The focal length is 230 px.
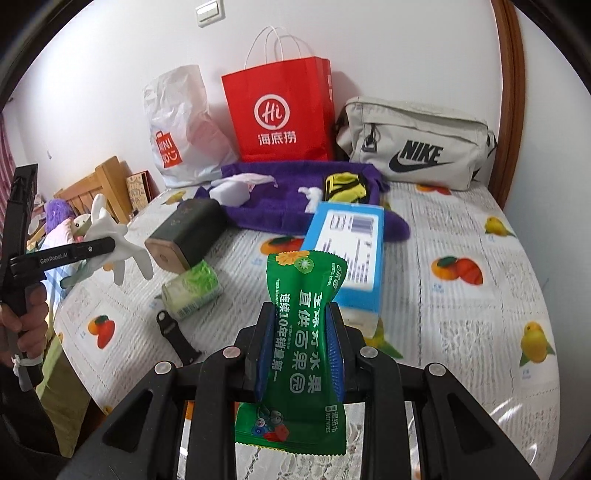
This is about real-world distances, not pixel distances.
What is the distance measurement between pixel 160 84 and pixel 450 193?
2.302 ft

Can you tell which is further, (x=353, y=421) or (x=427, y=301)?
(x=427, y=301)

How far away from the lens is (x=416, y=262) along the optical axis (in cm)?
28.1

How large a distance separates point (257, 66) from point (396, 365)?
0.541 meters

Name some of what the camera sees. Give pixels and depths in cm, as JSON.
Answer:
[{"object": "blue tissue pack", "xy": [351, 244], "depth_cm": 23.7}]

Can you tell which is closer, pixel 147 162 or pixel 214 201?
pixel 214 201

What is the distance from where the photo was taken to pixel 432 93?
396mm

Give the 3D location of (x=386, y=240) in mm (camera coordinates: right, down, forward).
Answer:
(126, -16, 318)

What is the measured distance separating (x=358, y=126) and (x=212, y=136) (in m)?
0.352

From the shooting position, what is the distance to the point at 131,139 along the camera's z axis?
0.679 metres

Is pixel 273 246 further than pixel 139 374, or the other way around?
pixel 273 246

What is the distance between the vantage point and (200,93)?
16.20 inches

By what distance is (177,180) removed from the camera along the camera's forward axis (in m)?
0.556

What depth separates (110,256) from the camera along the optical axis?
0.654ft

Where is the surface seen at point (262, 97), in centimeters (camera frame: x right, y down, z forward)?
(-8.3, -33.8, 41.4)

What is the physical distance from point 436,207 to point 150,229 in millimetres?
600

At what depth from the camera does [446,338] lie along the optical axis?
0.195 m

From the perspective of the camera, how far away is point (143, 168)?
773 mm
